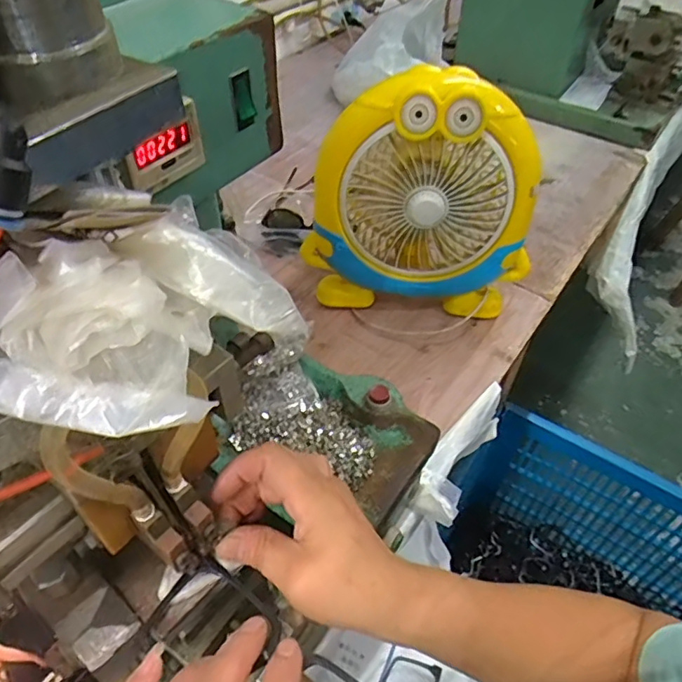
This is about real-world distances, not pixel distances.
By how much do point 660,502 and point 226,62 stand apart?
39.69 inches

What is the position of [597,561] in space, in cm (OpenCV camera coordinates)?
(53.1, 45.7, 113.8)

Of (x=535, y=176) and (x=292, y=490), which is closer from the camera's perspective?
(x=292, y=490)

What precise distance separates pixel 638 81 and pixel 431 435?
0.899m

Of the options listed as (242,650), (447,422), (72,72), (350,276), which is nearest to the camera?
(72,72)

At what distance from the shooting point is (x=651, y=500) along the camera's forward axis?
3.177 ft

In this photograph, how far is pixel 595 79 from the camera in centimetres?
105.7

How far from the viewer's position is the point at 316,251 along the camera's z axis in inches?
26.26

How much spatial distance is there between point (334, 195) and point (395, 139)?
0.286 feet

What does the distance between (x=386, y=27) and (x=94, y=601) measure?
42.19 inches

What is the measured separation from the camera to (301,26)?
126.5 centimetres

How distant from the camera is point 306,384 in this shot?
1.730 feet

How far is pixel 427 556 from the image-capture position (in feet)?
2.647

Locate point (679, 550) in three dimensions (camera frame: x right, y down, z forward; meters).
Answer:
(0.628, 0.388, 1.020)

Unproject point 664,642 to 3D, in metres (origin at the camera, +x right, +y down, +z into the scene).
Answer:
(0.190, 0.177, 0.323)

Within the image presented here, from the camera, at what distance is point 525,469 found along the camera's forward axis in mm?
1105

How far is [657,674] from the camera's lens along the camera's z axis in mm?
309

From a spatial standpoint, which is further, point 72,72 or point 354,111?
point 354,111

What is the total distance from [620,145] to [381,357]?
2.349ft

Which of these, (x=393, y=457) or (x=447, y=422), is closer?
(x=393, y=457)

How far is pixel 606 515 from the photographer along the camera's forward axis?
1060 millimetres

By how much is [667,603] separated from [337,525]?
1123 mm

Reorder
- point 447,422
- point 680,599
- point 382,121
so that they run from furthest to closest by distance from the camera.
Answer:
point 680,599 → point 447,422 → point 382,121
